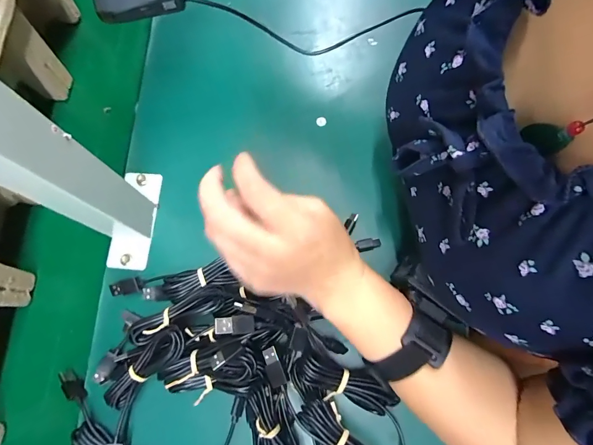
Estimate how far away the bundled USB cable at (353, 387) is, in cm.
30.7
